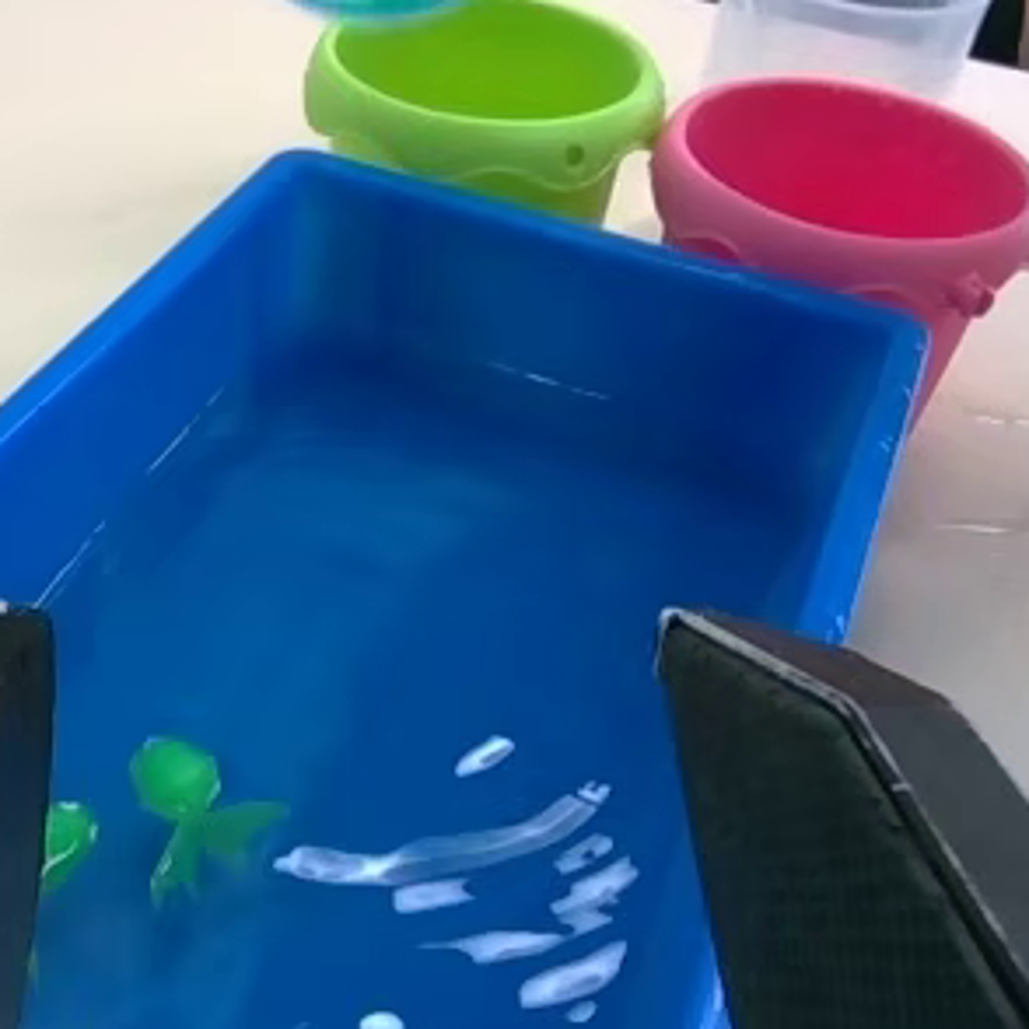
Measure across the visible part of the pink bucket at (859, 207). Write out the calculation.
Actual span ~ 10.1 cm
Opposite edges: (694, 98), (995, 297)
Span in the image = sqrt((995 - 694)**2 + (297 - 98)**2) = 361 px
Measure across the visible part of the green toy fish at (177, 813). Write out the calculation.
Actual span ~ 2.9 cm
Opposite edges: (129, 770), (230, 862)
Span in the image = sqrt((230 - 129)**2 + (862 - 770)**2) = 137 px
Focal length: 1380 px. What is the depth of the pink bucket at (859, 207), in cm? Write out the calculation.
Distance from the camera = focal length * actual span / span in the image = 1380 * 10.1 / 361 = 38.6 cm
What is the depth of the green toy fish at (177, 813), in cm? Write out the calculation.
Distance from the camera = focal length * actual span / span in the image = 1380 * 2.9 / 137 = 29.2 cm
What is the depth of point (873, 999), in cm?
6.6
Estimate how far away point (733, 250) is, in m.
0.368
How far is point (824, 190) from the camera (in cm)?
41.5
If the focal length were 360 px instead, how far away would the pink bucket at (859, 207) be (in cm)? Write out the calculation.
Distance from the camera = focal length * actual span / span in the image = 360 * 10.1 / 361 = 10.1 cm
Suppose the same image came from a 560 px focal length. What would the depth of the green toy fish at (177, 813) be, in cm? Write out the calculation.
Distance from the camera = focal length * actual span / span in the image = 560 * 2.9 / 137 = 11.9 cm
